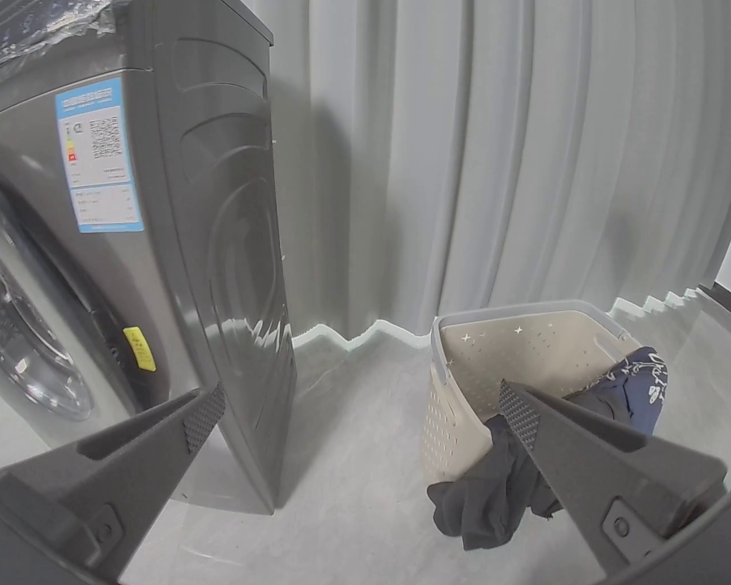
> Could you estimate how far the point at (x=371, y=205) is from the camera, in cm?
72.8cm.
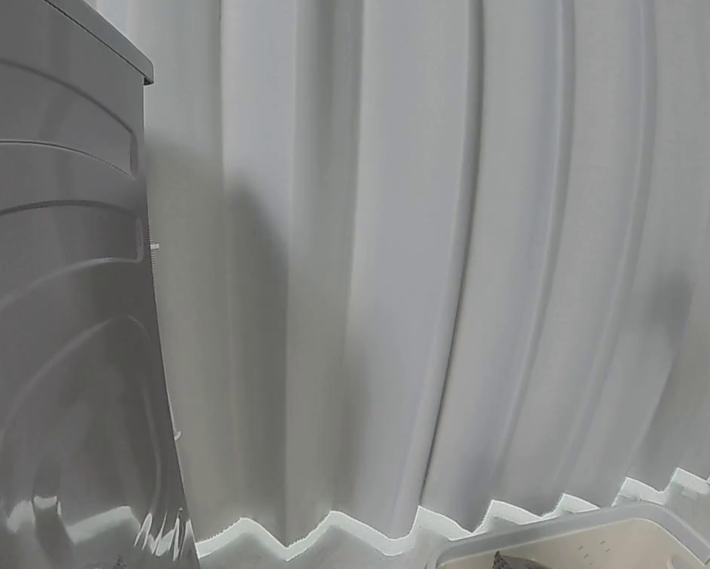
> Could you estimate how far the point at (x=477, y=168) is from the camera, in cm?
63.0cm.
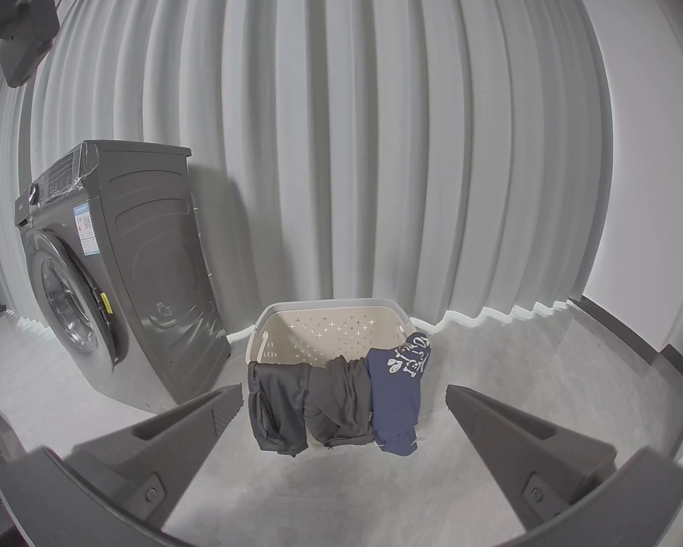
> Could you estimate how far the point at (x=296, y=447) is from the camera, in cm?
40.4cm.
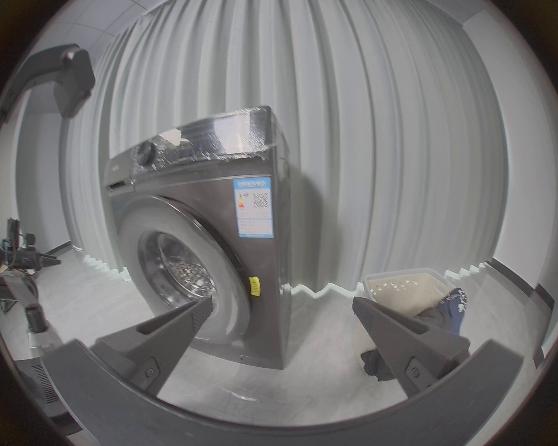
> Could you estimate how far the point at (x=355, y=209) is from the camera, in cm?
77.2cm.
